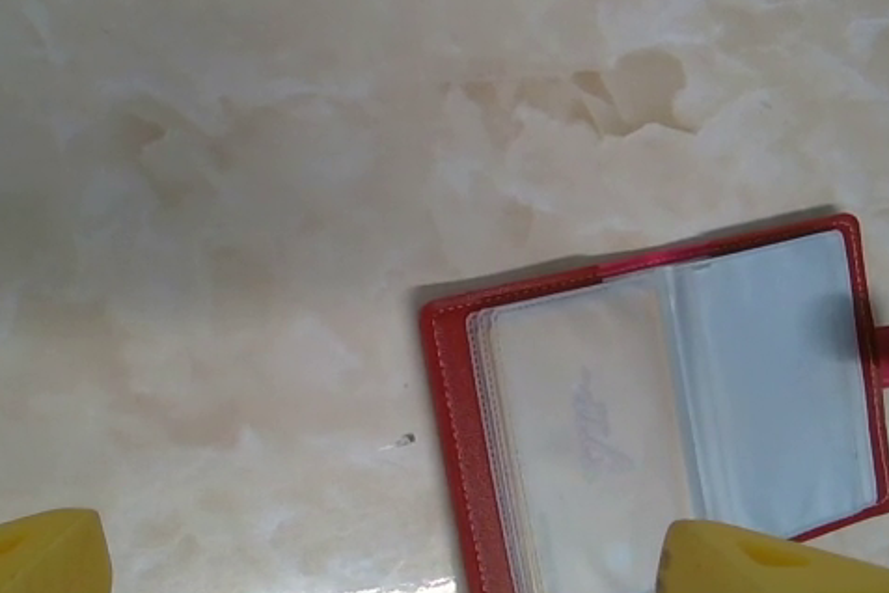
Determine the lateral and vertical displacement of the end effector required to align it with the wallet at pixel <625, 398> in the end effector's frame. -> 72 mm to the right, 55 mm down
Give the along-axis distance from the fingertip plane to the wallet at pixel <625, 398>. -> Approx. 114 mm
